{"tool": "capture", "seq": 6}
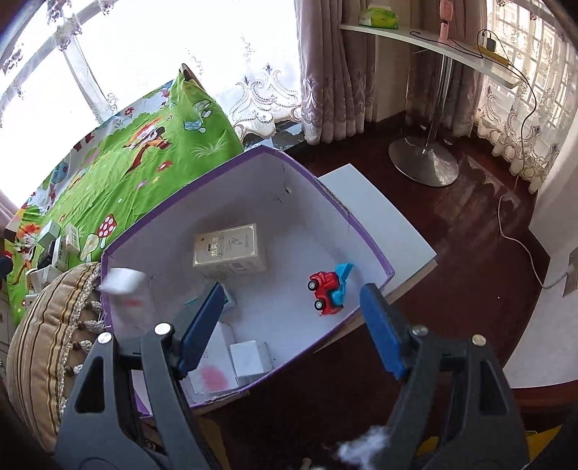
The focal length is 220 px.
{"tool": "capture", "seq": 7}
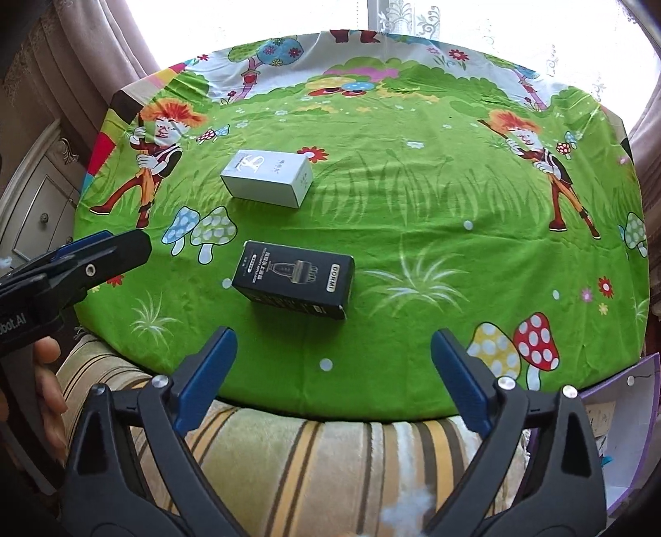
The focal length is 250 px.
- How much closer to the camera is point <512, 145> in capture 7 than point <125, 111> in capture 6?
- 277mm.
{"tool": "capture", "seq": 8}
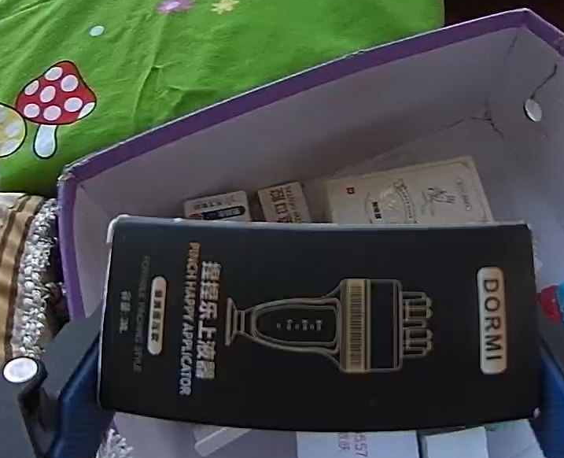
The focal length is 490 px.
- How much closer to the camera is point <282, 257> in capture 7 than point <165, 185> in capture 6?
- 119mm.
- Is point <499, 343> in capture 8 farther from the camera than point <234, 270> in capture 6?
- No.
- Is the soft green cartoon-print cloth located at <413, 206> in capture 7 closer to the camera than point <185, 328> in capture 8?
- No.
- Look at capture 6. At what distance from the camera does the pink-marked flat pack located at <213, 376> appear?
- 207mm.
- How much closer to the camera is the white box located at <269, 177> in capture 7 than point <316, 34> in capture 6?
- 386mm.
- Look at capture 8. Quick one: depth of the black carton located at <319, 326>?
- 83mm.
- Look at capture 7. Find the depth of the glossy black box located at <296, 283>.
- 169mm.
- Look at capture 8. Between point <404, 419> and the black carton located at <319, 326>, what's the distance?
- 23mm.
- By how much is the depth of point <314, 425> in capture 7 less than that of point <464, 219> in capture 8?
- 121mm.
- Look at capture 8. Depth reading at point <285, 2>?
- 280mm.
